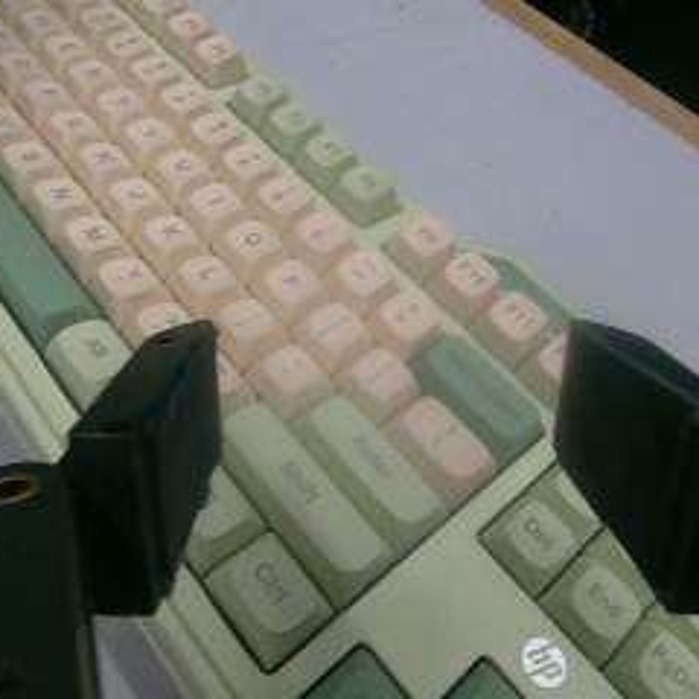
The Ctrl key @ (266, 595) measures 1.7 centimeters across.
